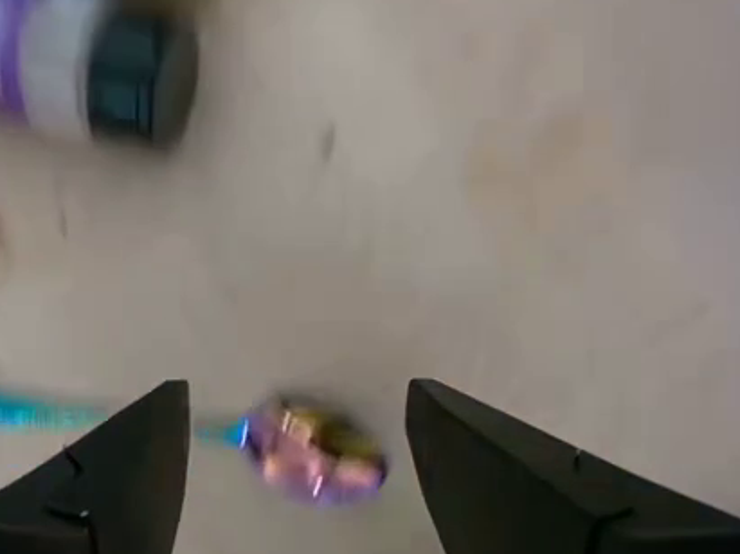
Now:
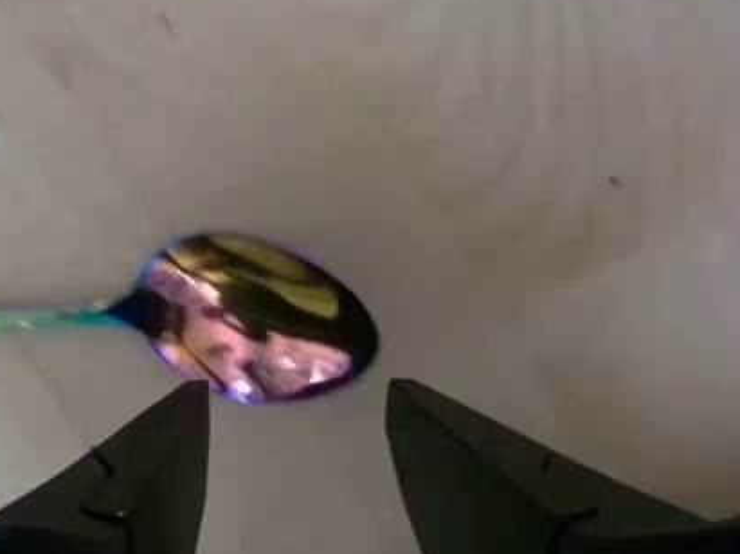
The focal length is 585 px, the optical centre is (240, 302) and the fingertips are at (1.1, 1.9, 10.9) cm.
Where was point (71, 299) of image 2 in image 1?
[206, 422]
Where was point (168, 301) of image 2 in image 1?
[267, 433]
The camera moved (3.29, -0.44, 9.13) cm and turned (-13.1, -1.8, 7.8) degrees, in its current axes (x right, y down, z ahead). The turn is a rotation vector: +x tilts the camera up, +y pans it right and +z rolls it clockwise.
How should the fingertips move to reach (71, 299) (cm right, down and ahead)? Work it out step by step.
Match in image 1: (206, 422)
Lens distortion: small
Corrected for the turn = (206, 422) rotated by (13.1, 1.8, -7.8) degrees = (232, 289)
Parallax in x = 232 - 71 = 161 px
Pixels from centre = 232 - 240 = -8 px
Depth = (focal length * move right - pixels from centre * move ahead) / parallax = (585 * 3.29 - (-8) * 9.13) / 161 = (1924.65 - (-73.04)) / 161 = 1997.69 / 161 = 12.4 cm
Right of the camera = (x - centre x) * depth / focal length = (71 - 240) * 12.4 / 585 = -3.6 cm
Down from the camera = (y - centre y) * depth / focal length = (299 - 302) * 12.4 / 585 = -0.1 cm
From the fingertips = (right, down, depth) - fingertips = (-3.6, -0.1, 12.4) - (1.1, 1.9, 10.9) = (-4.7, -2.0, 1.5) cm
Between the fingers? no
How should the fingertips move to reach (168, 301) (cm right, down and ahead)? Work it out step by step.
Match in image 1: (267, 433)
Lens distortion: small
Corrected for the turn = (267, 433) rotated by (13.1, 1.8, -7.8) degrees = (293, 292)
Parallax in x = 293 - 168 = 125 px
Pixels from centre = 293 - 240 = 53 px
Depth = (focal length * move right - pixels from centre * move ahead) / parallax = (585 * 3.29 - 53 * 9.13) / 125 = (1924.65 - 483.89) / 125 = 1440.76 / 125 = 11.5 cm
Right of the camera = (x - centre x) * depth / focal length = (168 - 240) * 11.5 / 585 = -1.4 cm
Down from the camera = (y - centre y) * depth / focal length = (301 - 302) * 11.5 / 585 = 0.0 cm
From the fingertips = (right, down, depth) - fingertips = (-1.4, 0.0, 11.5) - (1.1, 1.9, 10.9) = (-2.5, -1.9, 0.6) cm
Between the fingers? maybe
